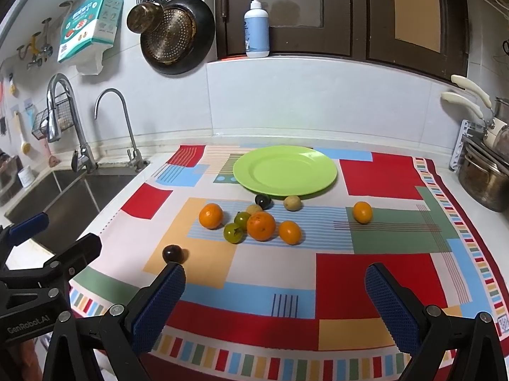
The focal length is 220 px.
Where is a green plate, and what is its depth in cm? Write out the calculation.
Position in the image: (278, 170)
Edge pixels: (233, 171), (336, 171)
Size in the image = 336 − 233 = 103 px
True size ≈ 21.7 cm
Distance = focal length × true size ÷ size in the image = 220 × 21.7 ÷ 103 = 46.3 cm
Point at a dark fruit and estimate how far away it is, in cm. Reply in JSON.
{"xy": [263, 200], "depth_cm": 36.3}
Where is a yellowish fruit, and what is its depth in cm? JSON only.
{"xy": [361, 209], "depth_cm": 33.1}
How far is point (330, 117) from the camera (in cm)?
51.4
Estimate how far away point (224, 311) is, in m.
0.223
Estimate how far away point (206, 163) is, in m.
0.522
